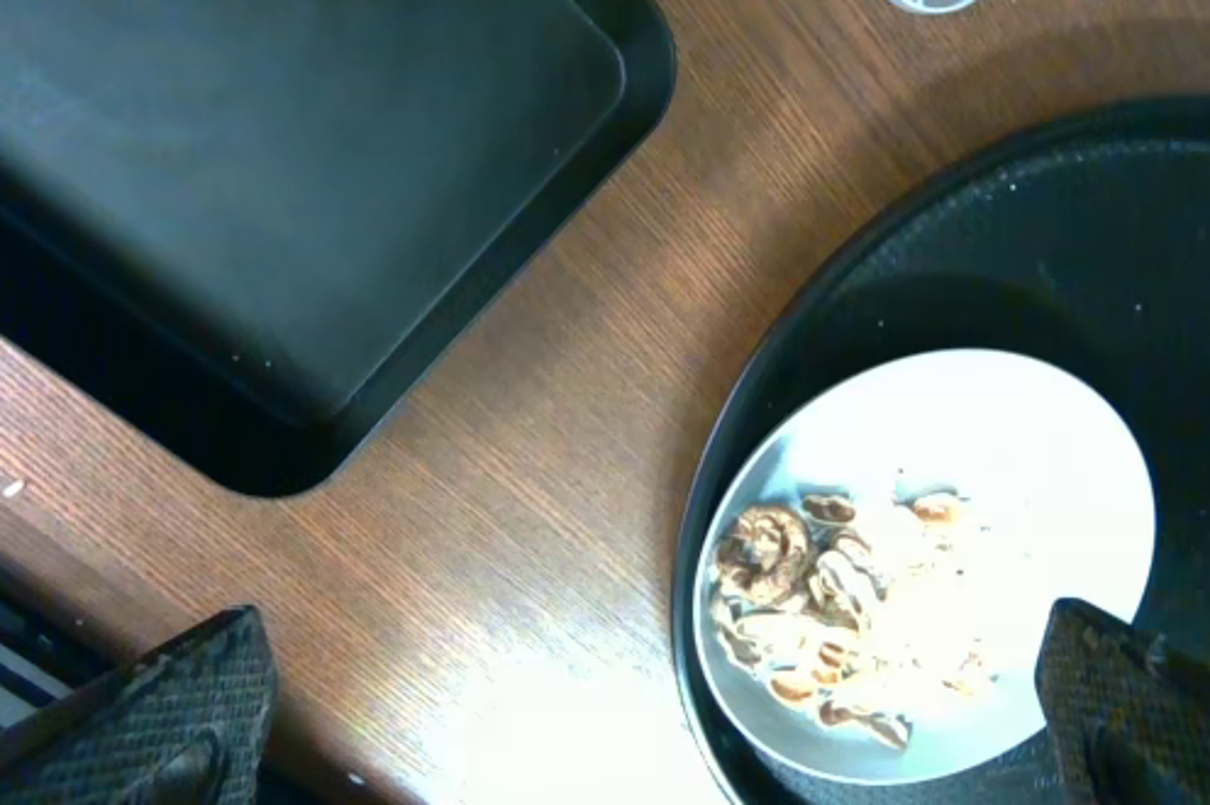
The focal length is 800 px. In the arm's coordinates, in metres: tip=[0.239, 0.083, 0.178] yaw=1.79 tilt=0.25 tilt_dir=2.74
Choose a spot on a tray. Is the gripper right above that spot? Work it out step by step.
Tray: pixel (1179, 245)
Where the gripper would land: (581, 327)
Offset right in the image ≈ 0.228 m
Offset up in the image ≈ 0.028 m
Image right, in the arm's axes = (cos(yaw), sin(yaw)) = (cos(1.79), sin(1.79)) = (-0.217, 0.976)
Image up, in the arm's axes = (-sin(yaw), cos(yaw)) = (-0.976, -0.217)
Move = offset right × image right + offset up × image up = 0.228 × (-0.217, 0.976) + 0.028 × (-0.976, -0.217) = (-0.077, 0.216) m
Goal = tip + move = (0.239, 0.083) + (-0.077, 0.216) = (0.162, 0.299) m
Length of the move = √((-0.077)² + 0.216²) = 0.229 m
Lined up (within 0.02 m)? 0.229 ≥ 0.02, so no
